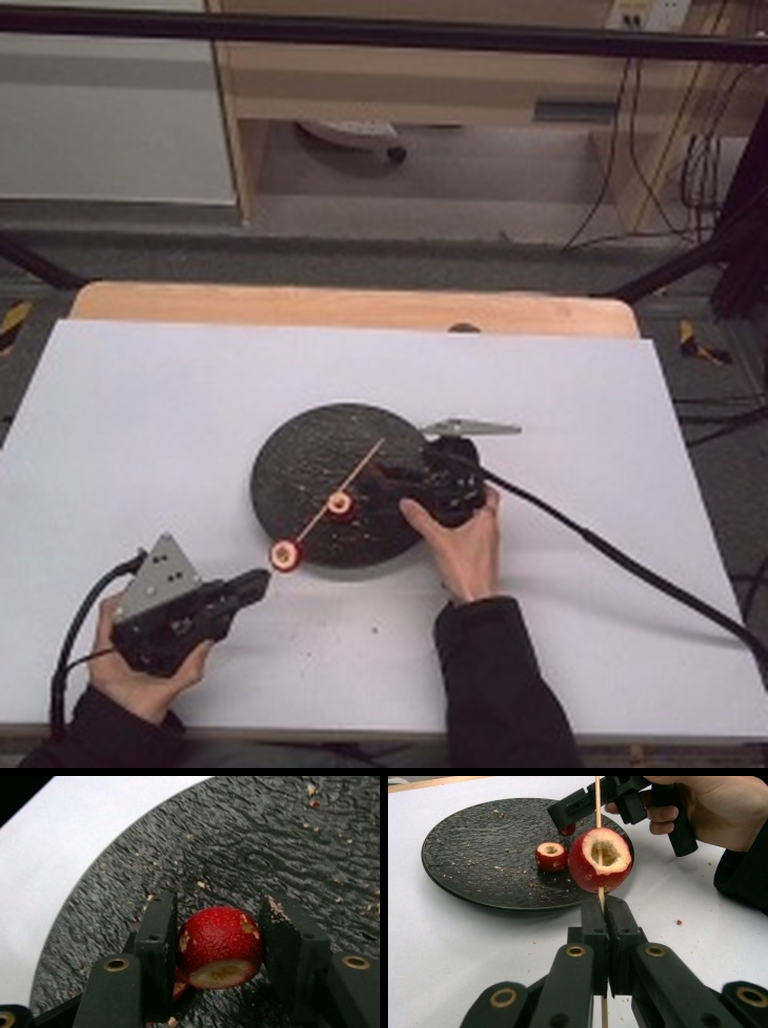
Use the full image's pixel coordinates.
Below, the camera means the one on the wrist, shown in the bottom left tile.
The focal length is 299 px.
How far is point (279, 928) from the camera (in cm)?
8.5
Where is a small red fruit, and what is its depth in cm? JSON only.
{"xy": [220, 945], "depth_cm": 8.8}
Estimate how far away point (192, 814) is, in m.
0.189
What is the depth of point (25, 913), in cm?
25.5
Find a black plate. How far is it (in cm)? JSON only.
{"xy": [353, 839], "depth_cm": 12.8}
